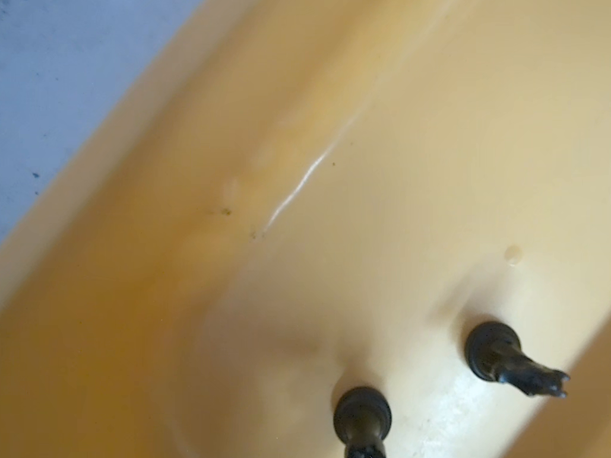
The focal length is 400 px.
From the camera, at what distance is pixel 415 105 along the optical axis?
0.394 feet

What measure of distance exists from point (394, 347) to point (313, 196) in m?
0.050

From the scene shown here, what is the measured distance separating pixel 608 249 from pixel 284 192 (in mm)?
106

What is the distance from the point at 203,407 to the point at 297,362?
3.0cm

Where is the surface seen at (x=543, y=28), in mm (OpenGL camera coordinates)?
(74, 59, -117)

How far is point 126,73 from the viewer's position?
0.433 feet

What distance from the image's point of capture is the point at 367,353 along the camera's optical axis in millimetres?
121

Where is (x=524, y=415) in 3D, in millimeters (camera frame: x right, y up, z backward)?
(73, -58, -118)

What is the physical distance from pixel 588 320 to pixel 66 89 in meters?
0.173

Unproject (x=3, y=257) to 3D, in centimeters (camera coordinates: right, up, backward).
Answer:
(-4.0, -0.4, -6.4)

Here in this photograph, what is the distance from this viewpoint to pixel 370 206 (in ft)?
0.397

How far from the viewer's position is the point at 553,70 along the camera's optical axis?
0.117 metres

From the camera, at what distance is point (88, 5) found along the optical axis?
0.436ft

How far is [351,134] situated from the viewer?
0.121m

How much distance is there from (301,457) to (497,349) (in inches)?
2.68

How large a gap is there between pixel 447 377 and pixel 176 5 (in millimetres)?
132

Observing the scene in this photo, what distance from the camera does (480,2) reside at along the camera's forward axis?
119mm

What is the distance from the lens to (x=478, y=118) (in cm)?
11.9
